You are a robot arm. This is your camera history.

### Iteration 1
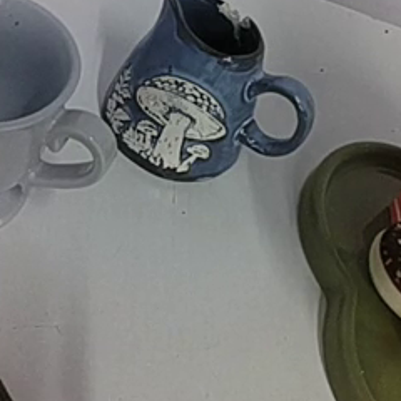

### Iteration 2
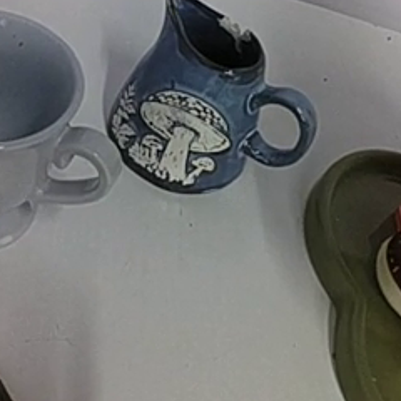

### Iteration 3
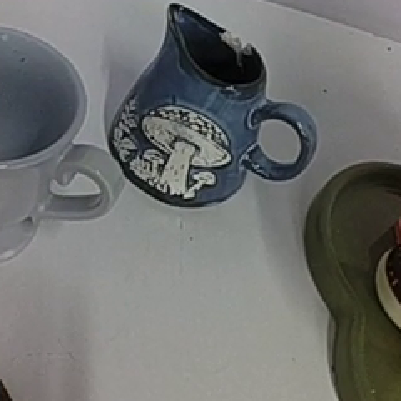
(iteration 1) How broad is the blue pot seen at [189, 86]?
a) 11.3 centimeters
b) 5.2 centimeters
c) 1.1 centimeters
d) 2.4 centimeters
a)
